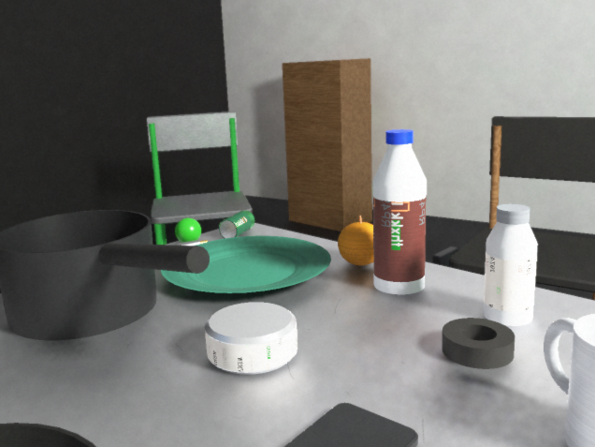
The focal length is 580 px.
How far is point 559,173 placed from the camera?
1918 mm

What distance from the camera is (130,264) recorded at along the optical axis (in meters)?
0.529

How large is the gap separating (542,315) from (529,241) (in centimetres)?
9.0

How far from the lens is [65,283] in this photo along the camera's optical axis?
56.8 cm

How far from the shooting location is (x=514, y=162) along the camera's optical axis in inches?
78.23

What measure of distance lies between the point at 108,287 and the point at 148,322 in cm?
6.0

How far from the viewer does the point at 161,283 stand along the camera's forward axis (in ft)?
2.393

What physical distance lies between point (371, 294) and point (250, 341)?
0.705 feet

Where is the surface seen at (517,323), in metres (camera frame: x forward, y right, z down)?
(0.582, 0.217, 0.099)

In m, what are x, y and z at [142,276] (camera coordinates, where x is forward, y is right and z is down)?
(0.626, -0.169, 0.058)

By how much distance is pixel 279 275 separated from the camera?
72.9 cm

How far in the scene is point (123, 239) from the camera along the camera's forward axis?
23.33 inches

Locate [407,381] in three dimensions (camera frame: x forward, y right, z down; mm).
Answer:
(490, 91, 132)

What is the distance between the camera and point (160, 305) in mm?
661

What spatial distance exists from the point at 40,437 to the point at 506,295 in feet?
1.414

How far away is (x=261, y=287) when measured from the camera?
0.674 m
